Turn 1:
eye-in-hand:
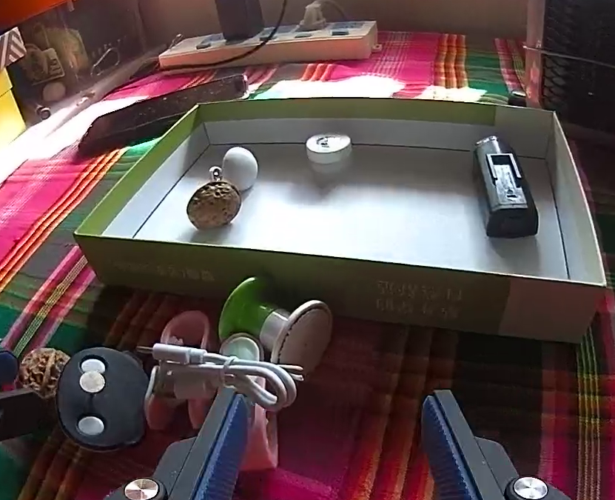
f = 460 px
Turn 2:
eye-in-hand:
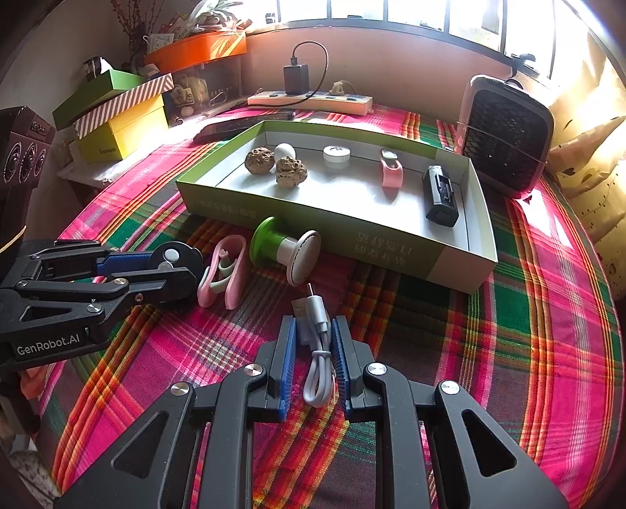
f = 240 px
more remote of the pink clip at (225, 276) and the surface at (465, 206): The surface at (465, 206)
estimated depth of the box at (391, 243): 132 millimetres
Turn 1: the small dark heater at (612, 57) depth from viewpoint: 221 millimetres
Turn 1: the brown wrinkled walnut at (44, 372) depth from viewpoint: 163 millimetres
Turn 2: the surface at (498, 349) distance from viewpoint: 110 millimetres
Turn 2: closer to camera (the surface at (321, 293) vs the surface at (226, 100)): The surface at (321, 293)
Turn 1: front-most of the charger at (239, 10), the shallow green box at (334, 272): The shallow green box
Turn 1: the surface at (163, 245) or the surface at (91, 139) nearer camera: The surface at (163, 245)
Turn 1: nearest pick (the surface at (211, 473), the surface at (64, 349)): The surface at (211, 473)
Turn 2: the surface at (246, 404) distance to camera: 63 millimetres
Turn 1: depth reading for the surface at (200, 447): 90 millimetres
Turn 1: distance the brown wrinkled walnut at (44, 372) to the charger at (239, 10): 441 millimetres
